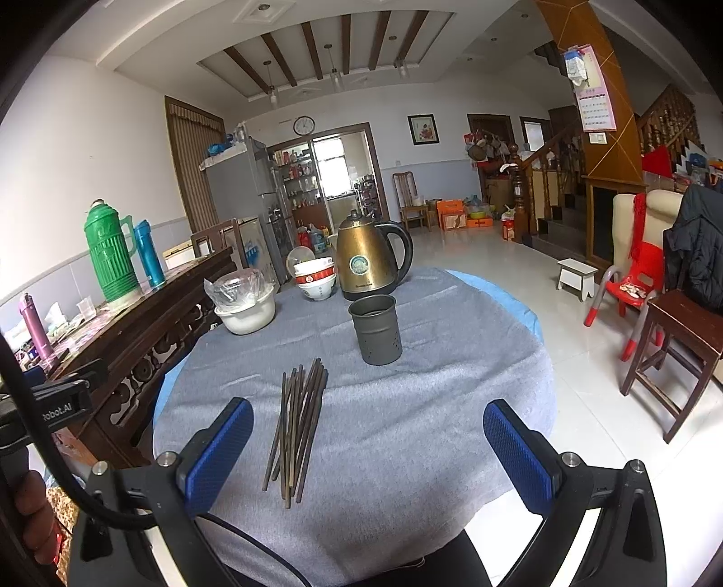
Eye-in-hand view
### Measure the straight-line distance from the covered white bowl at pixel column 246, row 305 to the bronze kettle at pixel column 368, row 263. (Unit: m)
0.328

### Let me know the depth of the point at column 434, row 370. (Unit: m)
0.425

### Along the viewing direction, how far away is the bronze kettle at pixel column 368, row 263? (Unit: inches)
27.2

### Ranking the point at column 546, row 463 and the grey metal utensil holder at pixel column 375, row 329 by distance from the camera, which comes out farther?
grey metal utensil holder at pixel column 375, row 329

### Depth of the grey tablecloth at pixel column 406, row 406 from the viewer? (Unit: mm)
375

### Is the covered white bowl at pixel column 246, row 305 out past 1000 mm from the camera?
No

